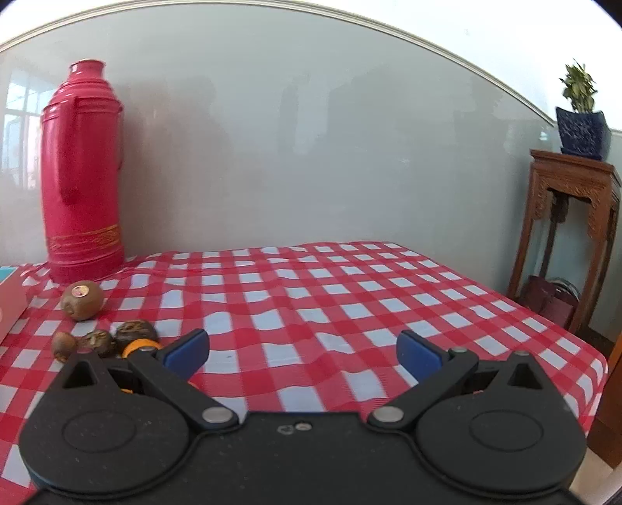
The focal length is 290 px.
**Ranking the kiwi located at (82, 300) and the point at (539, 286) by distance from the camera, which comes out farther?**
the point at (539, 286)

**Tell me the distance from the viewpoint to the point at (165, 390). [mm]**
about 63 millimeters

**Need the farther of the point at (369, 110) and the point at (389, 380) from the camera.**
the point at (369, 110)

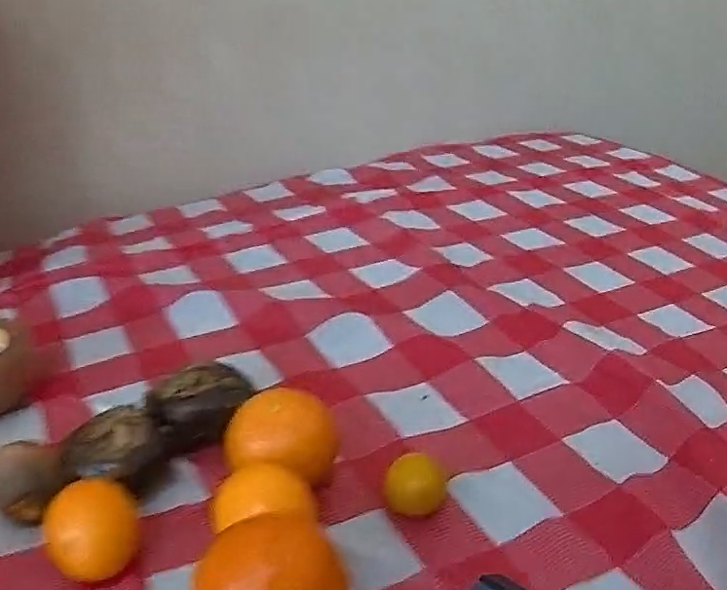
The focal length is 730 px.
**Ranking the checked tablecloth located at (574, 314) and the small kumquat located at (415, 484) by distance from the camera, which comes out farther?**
the checked tablecloth

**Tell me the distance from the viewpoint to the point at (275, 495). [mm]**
about 211 millimeters

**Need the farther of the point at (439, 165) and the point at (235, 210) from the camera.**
the point at (439, 165)

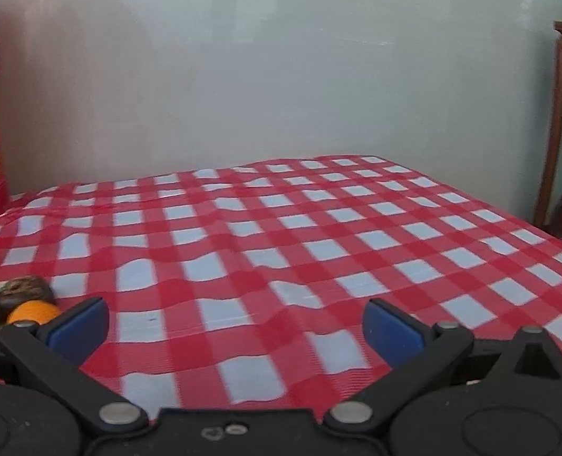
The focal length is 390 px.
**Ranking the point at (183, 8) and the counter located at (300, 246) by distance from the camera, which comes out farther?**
the point at (183, 8)

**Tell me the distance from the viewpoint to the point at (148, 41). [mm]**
about 476 millimeters

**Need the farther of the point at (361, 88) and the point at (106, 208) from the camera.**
the point at (361, 88)

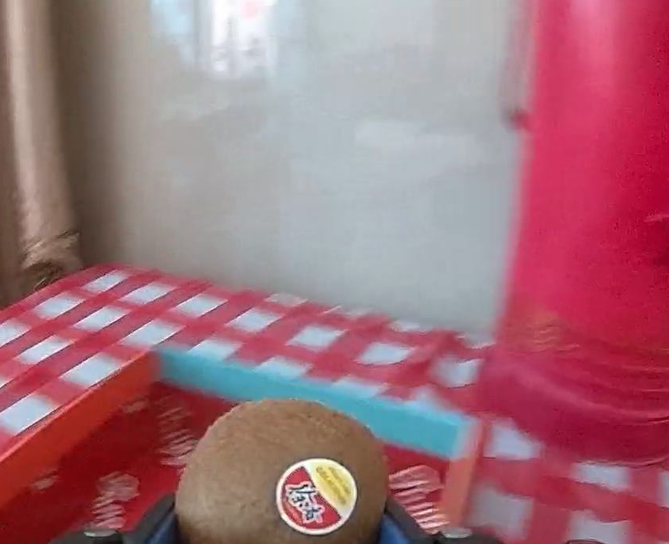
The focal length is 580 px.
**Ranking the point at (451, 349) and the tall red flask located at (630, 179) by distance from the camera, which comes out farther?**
the point at (451, 349)

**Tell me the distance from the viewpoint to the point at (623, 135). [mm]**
about 257 millimeters

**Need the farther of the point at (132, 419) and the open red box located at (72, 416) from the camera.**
the point at (132, 419)

